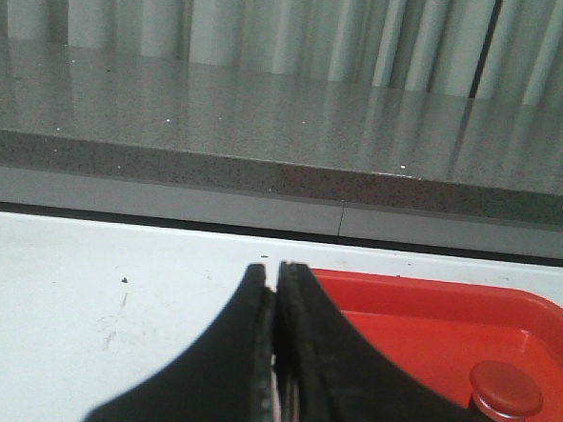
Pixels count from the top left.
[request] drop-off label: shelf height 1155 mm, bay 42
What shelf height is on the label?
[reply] 1155 mm
[request] Find the depth of the point located at (89,297).
[reply] around 415 mm
[request] Judging by depth only, is the spot at (123,238) nearer to the viewer than the spot at (256,380)? Return a boolean.
[reply] false
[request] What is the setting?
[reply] A smooth white surface in front of a raised, speckled grey-brown countertop.
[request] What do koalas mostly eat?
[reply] Koalas mostly eat eucalyptus leaves.
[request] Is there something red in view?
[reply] Yes, there is.
[request] Where along the depth axis is the spot at (439,272), counting from the camera?
[reply] around 533 mm
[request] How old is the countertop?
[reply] The photo can't show how old the countertop is.
[request] The spot at (184,2) and the spot at (57,410): which of them is farther from the lens?
[reply] the spot at (184,2)
